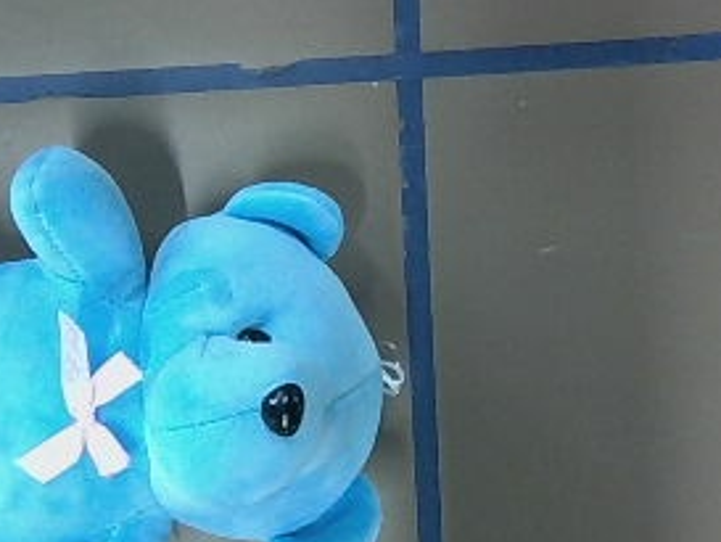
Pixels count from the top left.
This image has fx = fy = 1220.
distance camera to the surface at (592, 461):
19.1 inches
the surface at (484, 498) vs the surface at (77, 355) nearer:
the surface at (77, 355)
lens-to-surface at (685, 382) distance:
19.0 inches
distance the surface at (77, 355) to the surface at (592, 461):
8.1 inches
